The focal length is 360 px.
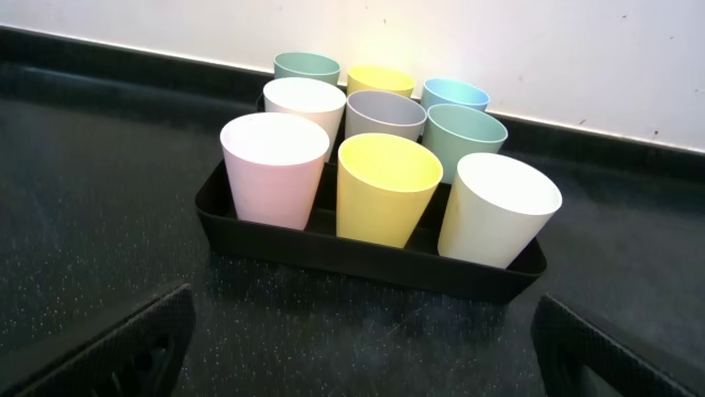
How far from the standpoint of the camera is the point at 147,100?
0.46 m

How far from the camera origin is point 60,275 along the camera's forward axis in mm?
241

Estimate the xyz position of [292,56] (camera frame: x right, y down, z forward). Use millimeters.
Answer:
(-62, -169, 422)

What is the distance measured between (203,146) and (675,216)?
0.56 meters

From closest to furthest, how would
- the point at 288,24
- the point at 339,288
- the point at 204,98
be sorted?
the point at 339,288 → the point at 288,24 → the point at 204,98

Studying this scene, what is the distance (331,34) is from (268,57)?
8.8 centimetres

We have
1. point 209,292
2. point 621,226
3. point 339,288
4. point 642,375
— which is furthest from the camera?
point 621,226

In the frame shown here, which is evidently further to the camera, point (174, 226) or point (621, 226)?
point (621, 226)

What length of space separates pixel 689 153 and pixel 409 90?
40.7cm

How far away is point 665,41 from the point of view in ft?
1.37

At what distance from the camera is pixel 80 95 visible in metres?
0.44

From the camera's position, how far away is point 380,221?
248mm

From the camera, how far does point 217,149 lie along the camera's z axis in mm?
391

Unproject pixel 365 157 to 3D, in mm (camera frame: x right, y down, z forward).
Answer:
(16, -33, 283)

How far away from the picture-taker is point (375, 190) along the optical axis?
0.23 m

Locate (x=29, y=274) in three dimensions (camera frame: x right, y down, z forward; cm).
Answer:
(-21.2, 5.0, 23.7)

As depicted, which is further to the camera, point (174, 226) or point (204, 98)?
point (204, 98)

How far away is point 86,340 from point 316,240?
191 mm

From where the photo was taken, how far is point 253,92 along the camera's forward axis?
0.48 metres

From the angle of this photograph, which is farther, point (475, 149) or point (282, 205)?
point (475, 149)

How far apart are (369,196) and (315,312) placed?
3.48 inches

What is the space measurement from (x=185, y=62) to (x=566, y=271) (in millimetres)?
492

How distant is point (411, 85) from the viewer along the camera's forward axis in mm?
415
